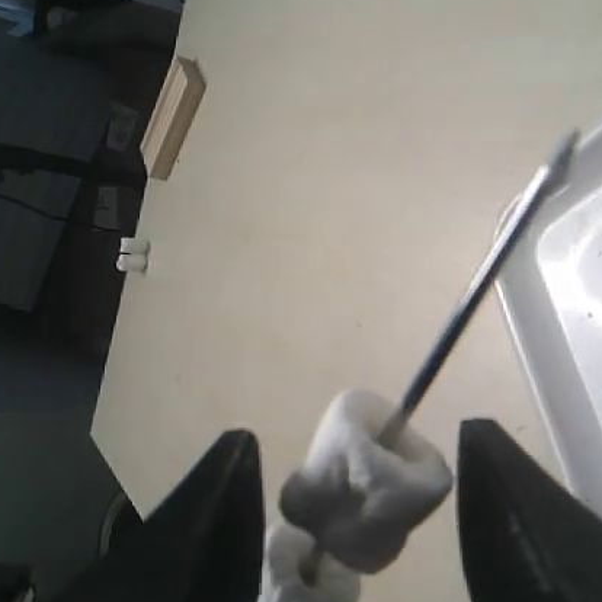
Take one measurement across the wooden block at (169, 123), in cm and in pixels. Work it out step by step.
Real span: about 11.8 cm
Endpoints: (150, 174), (193, 62)
Apparent span = sqrt((193 - 150)^2 + (174 - 62)^2) = 120 px
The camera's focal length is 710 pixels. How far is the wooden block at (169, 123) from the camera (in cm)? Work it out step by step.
Depth = focal length * real span / apparent span = 710 * 11.8 / 120 = 69.8 cm
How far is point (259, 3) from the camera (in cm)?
59.7
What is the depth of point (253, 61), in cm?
59.1
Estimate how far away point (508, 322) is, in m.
0.302
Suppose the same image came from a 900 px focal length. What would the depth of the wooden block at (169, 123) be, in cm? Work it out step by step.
Depth = focal length * real span / apparent span = 900 * 11.8 / 120 = 88.5 cm
